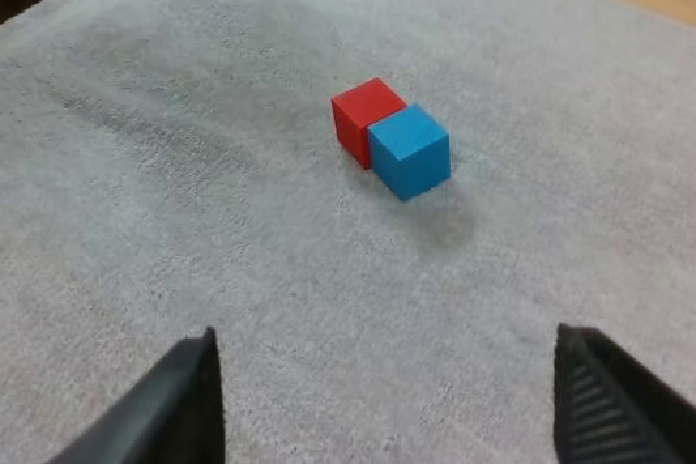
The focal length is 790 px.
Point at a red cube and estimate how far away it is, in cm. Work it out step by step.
Pixel: (363, 119)
Edge pixels: (341, 143), (393, 90)
Apparent size = √((393 − 341)² + (143 − 90)²) = 74 px
Physical size ≈ 5.4 cm
Depth = focal length × physical size ÷ apparent size = 790 × 5.4 ÷ 74 = 57.6 cm
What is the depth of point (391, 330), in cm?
46.0
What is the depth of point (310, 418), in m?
0.43
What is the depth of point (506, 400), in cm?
42.2
